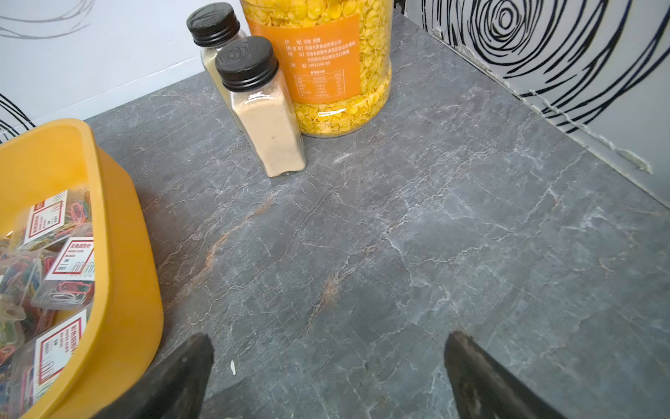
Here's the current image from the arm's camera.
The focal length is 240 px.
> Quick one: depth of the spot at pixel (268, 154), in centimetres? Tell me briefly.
Somewhere near 21.7 cm.
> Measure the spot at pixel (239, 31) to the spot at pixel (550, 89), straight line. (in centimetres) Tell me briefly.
My estimate is 34.4 cm.
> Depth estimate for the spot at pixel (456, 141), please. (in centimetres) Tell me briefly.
It's about 23.9 cm away.
